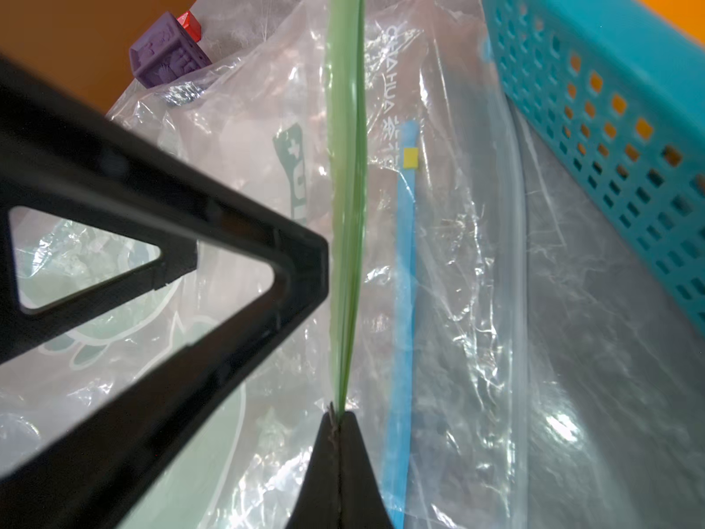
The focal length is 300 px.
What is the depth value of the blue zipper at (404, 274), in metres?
0.177 metres.
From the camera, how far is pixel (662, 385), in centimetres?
13.0 centimetres.
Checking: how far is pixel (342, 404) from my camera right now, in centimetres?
9.7 centimetres.
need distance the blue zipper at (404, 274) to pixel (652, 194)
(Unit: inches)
4.1 inches.
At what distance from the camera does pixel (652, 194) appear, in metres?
0.101 metres.
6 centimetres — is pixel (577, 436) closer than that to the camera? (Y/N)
N.
